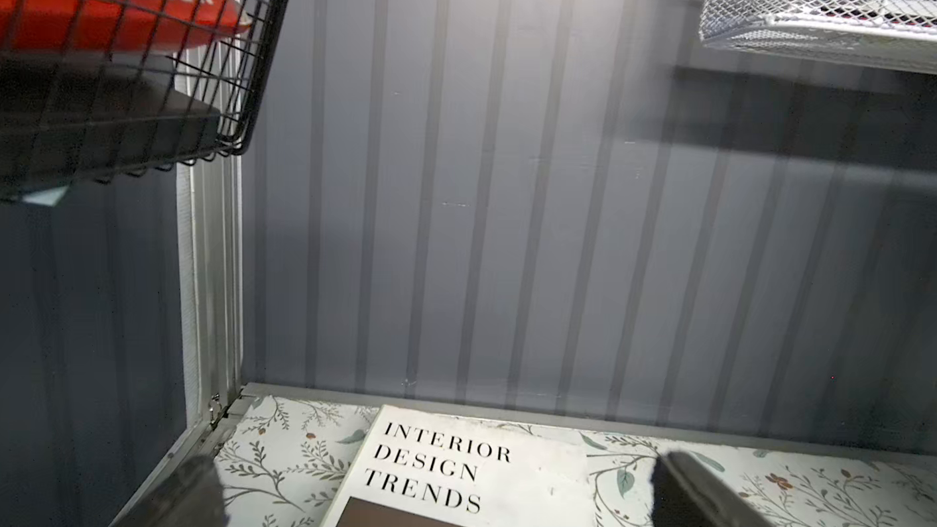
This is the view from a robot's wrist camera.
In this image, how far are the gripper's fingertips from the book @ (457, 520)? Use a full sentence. The separation between the fingertips and the book @ (457, 520) measures 22.8 centimetres.
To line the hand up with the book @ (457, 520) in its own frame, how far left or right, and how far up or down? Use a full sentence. To center the book @ (457, 520) on the tool axis, the gripper moves 1.6 centimetres right and 19.8 centimetres down.
